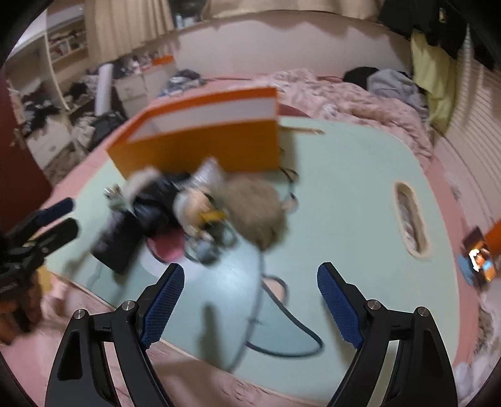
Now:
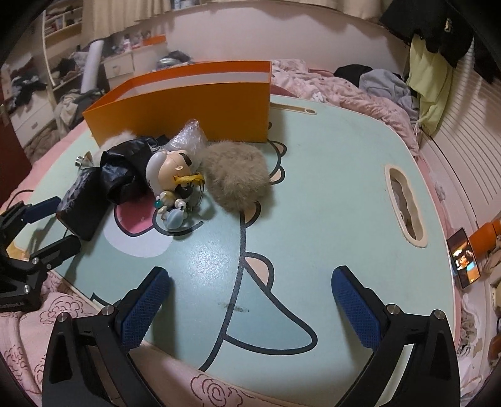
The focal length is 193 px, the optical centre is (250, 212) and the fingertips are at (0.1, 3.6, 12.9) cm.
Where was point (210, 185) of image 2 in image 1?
[232, 219]
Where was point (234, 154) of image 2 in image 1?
[249, 191]
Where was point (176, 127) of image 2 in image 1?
[195, 161]
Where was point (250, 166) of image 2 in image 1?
[265, 202]
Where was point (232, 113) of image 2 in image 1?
[246, 148]
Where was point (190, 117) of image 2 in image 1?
[207, 153]
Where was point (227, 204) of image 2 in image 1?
[247, 235]
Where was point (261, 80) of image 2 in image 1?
[268, 116]
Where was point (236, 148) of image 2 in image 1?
[252, 186]
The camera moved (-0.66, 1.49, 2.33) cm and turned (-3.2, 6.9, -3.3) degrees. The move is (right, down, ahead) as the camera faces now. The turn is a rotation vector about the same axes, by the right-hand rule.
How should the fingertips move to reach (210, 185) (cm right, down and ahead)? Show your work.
In image 1: (232, 219)
Lens distortion: small
With the camera's turn undone = (232, 219) rotated by (3.2, -6.9, 3.3) degrees = (208, 206)
Shift in y = 206 - 185 = 21 px
Pixels from centre = 206 - 212 = -6 px
Depth = (focal length * move down - pixels from centre * move ahead) / shift = (193 * 1.49 - (-6) * 2.33) / 21 = (287.57 - (-13.98)) / 21 = 301.55 / 21 = 14.4 cm
Right of the camera = (x - centre x) * depth / focal length = (210 - 250) * 14.4 / 193 = -3.0 cm
Down from the camera = (y - centre y) * depth / focal length = (185 - 212) * 14.4 / 193 = -2.0 cm
Offset = (right, down, depth) - fingertips = (-3.0, -2.0, 14.4) - (0.1, 3.6, 12.9) = (-3.1, -5.6, 1.5) cm
Would the fingertips close on that exact spot? no
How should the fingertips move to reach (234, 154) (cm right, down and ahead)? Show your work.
In image 1: (249, 191)
Lens distortion: too large to triangulate
Depth by eye ~ 13.4 cm
Right of the camera ~ -1.2 cm
Down from the camera ~ -4.2 cm
Offset = (right, down, depth) - fingertips = (-1.2, -4.2, 13.4) - (0.1, 3.6, 12.9) = (-1.3, -7.8, 0.5) cm
Would the fingertips close on that exact spot? no
